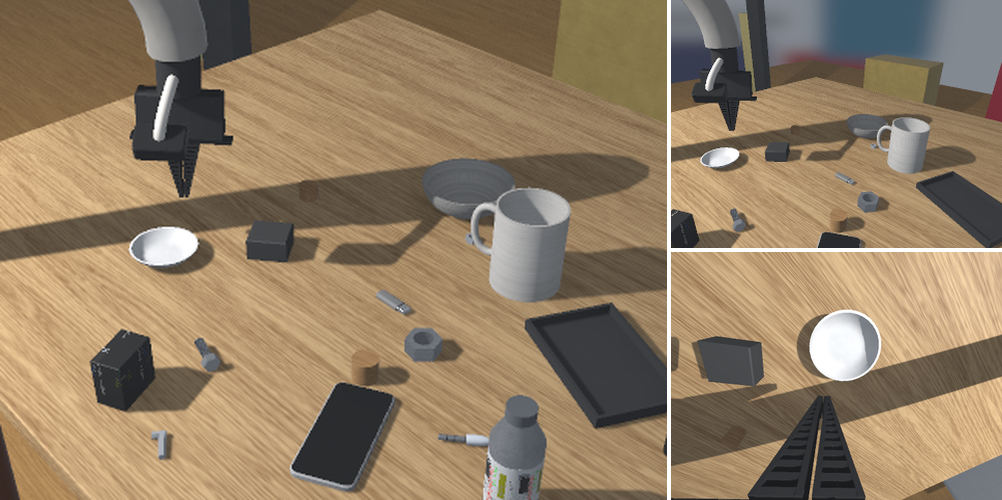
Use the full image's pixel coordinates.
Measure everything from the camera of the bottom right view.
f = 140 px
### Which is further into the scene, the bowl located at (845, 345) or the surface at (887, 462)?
The more distant is the surface at (887, 462).

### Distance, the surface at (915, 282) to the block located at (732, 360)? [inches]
About 9.4 inches.

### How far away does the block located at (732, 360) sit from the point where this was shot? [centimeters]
Depth: 16.1 centimeters.

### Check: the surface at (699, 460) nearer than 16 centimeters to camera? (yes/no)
No.

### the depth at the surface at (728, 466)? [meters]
Depth: 0.291 meters.

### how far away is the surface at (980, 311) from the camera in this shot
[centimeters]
18.2 centimeters or so.

